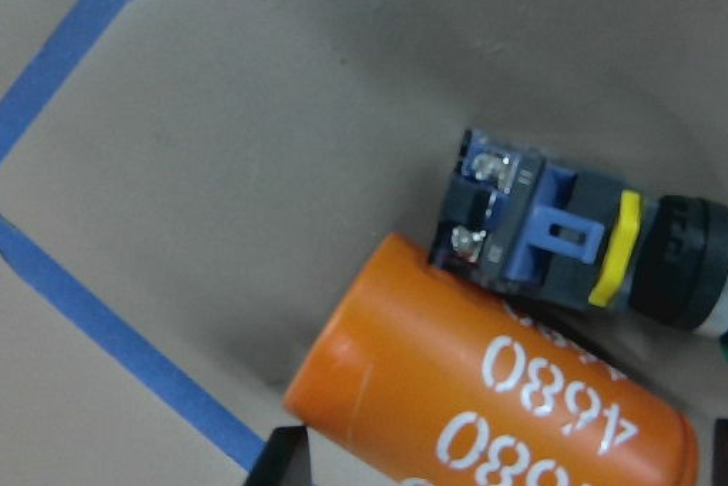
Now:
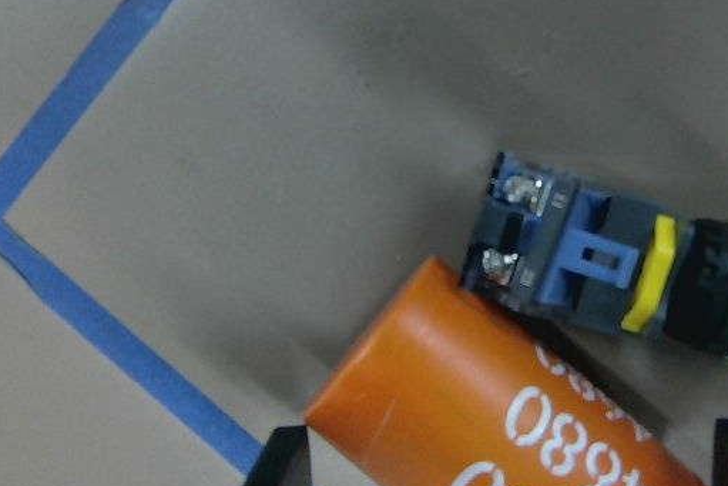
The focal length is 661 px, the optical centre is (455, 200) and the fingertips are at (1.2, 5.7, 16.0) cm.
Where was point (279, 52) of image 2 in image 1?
[255, 26]
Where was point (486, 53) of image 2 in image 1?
[461, 29]
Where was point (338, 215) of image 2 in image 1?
[313, 192]
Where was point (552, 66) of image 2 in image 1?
[527, 43]
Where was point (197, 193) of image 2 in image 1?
[173, 168]
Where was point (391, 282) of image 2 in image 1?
[363, 258]
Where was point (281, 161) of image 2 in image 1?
[257, 137]
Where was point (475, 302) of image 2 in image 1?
[445, 279]
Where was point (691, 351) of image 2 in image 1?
[658, 326]
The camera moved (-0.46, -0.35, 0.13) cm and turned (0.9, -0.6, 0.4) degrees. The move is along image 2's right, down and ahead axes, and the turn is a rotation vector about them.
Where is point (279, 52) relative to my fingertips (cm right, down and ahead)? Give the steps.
Same point in image 1: (255, 26)
Lens distortion: small
Without the rotation = (255, 26) rotated by (-0.9, 0.6, -0.4) degrees = (262, 39)
Parallax in x = 262 - 279 = -17 px
Pixels from centre = 262 - 455 = -193 px
Depth = (focal length × move right - pixels from centre × move ahead) / parallax = (661 × (-0.46) - (-193) × 0.13) / (-17) = (-304.06 - (-25.09)) / (-17) = -278.97 / (-17) = 16.4 cm
Right of the camera = (x - centre x) × depth / focal length = (279 - 455) × 16.4 / 661 = -4.4 cm
Down from the camera = (y - centre y) × depth / focal length = (52 - 200) × 16.4 / 661 = -3.7 cm
From the fingertips = (right, down, depth) - fingertips = (-4.4, -3.7, 16.4) - (1.2, 5.7, 16.0) = (-5.6, -9.4, 0.4) cm
Would the fingertips close on that exact spot? no
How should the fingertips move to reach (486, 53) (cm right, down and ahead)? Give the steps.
Same point in image 1: (461, 29)
Lens distortion: small
Without the rotation = (461, 29) rotated by (-0.9, 0.6, -0.4) degrees = (467, 40)
Parallax in x = 467 - 486 = -19 px
Pixels from centre = 467 - 455 = 12 px
Depth = (focal length × move right - pixels from centre × move ahead) / parallax = (661 × (-0.46) - 12 × 0.13) / (-19) = (-304.06 - 1.56) / (-19) = -305.62 / (-19) = 16.1 cm
Right of the camera = (x - centre x) × depth / focal length = (486 - 455) × 16.1 / 661 = 0.8 cm
Down from the camera = (y - centre y) × depth / focal length = (53 - 200) × 16.1 / 661 = -3.6 cm
From the fingertips = (right, down, depth) - fingertips = (0.8, -3.6, 16.1) - (1.2, 5.7, 16.0) = (-0.4, -9.3, 0.1) cm
Would the fingertips close on that exact spot? no
